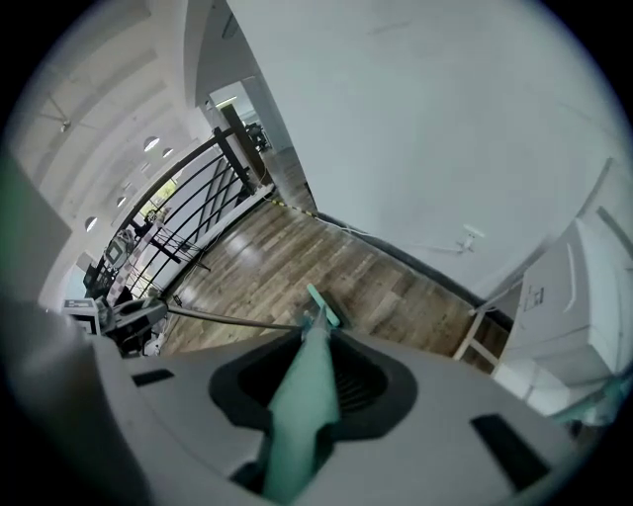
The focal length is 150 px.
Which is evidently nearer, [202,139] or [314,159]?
[314,159]

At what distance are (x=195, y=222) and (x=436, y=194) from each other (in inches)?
139.05

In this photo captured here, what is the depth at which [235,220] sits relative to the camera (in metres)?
1.81

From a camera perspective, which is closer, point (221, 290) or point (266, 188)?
point (221, 290)

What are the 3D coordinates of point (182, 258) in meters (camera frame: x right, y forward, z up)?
(-1.832, 1.613, -0.055)

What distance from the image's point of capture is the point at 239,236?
5.222 ft

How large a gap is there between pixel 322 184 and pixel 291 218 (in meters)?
0.63

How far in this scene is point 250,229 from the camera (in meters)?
1.60

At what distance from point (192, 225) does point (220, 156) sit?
1699mm

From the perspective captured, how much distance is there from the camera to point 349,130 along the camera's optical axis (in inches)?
19.76

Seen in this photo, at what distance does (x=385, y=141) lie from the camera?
0.44 m

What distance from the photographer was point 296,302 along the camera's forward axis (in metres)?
0.91

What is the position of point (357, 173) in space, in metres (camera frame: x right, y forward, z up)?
(0.191, 0.654, 0.390)

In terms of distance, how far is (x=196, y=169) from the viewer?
1.65 meters

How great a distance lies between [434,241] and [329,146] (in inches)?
26.48

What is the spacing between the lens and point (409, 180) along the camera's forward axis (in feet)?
1.57

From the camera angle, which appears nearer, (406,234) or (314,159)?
(406,234)

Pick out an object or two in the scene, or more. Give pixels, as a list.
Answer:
- green broom handle [300, 405]
